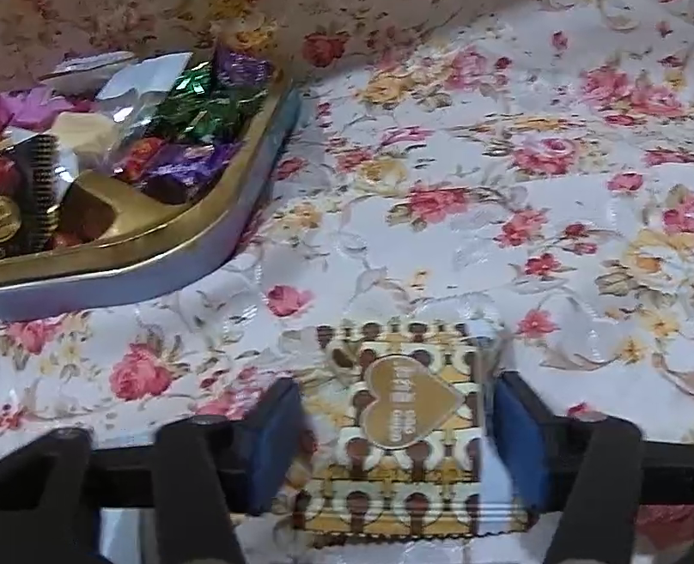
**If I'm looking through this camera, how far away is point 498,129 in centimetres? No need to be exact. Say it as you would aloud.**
Twenty-nine centimetres.

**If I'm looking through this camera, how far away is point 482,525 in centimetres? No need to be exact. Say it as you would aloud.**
Twelve centimetres.

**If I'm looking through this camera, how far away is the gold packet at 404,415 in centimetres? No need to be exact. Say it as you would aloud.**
Thirteen centimetres.

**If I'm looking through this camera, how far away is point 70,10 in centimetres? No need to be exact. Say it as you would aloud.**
Thirty-five centimetres.

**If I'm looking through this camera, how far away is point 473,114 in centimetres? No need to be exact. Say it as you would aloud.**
Thirty-one centimetres.

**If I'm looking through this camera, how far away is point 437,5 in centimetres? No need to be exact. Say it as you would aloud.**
Thirty-three centimetres.

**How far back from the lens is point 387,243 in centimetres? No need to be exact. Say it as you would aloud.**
Twenty-three centimetres.

